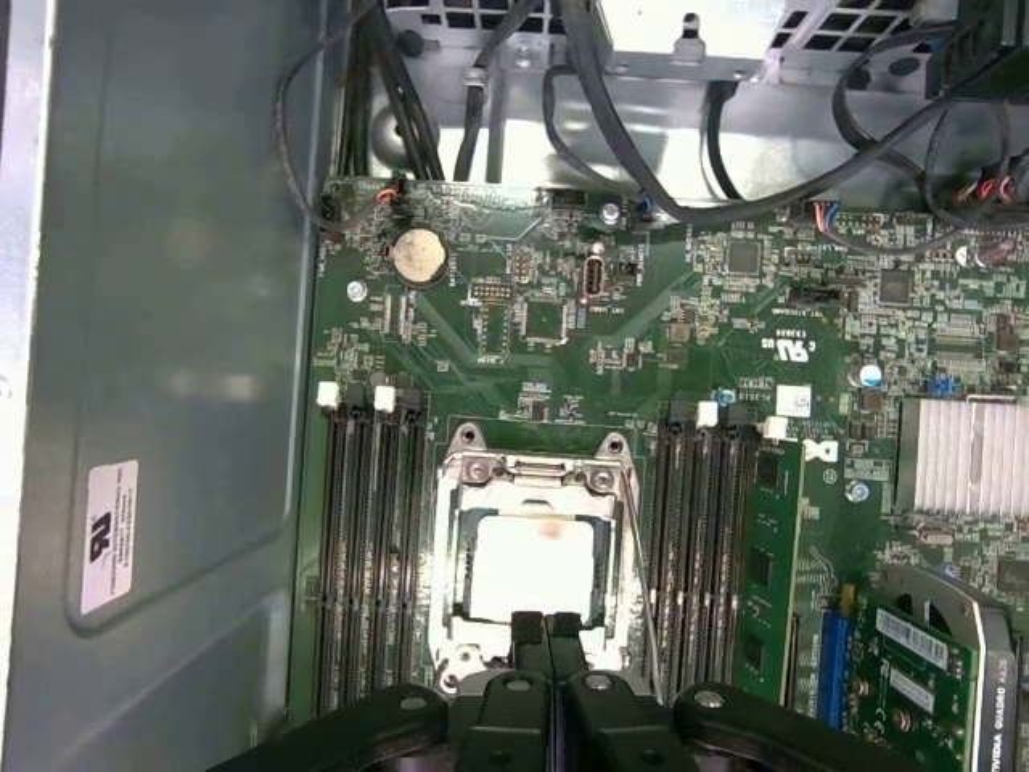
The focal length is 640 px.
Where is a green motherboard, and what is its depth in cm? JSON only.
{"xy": [751, 357], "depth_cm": 24.1}
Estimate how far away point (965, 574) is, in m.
0.239
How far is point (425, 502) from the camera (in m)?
0.242
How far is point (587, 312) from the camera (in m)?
0.243
